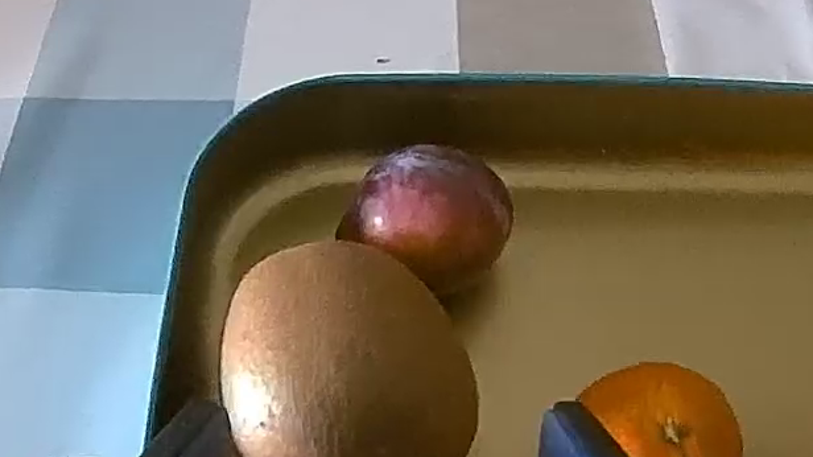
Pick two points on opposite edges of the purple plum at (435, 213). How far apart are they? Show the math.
Physical size ≈ 3.7 cm
Edges: (367, 172), (502, 254)
Size in pixels = sqrt((502 - 367)^2 + (254 - 172)^2) = 158 px
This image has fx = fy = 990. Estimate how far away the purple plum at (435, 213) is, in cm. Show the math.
Depth = focal length * physical size / size in pixels = 990 * 3.7 / 158 = 23.2 cm
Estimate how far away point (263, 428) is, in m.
0.18
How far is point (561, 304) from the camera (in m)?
0.24
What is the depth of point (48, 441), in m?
0.22
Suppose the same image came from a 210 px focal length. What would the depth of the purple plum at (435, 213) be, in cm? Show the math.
Depth = focal length * physical size / size in pixels = 210 * 3.7 / 158 = 4.9 cm
